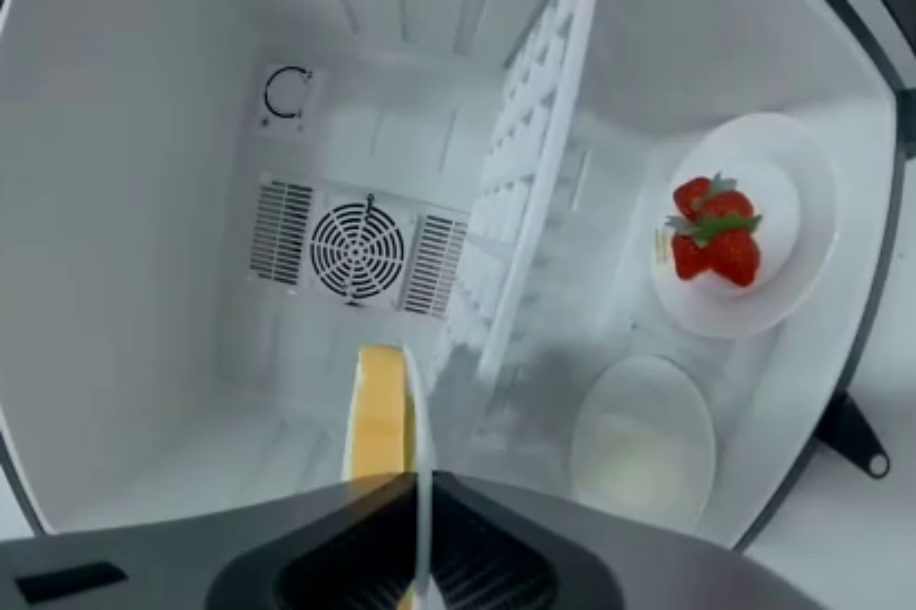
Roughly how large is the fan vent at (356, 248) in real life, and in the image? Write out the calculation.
True size ≈ 8.3 cm
Edges: (324, 217), (392, 284)
Size in pixels = √((392 - 324)² + (284 - 217)²) = 95 px
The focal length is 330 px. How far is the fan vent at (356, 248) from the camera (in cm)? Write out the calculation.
Distance from the camera = focal length · true size / size in pixels = 330 · 8.3 / 95 = 28.8 cm
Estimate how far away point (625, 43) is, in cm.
15.2
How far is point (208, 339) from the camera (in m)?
0.290
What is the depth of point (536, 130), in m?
0.130
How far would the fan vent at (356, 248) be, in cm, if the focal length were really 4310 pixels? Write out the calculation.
Distance from the camera = focal length · true size / size in pixels = 4310 · 8.3 / 95 = 376.6 cm
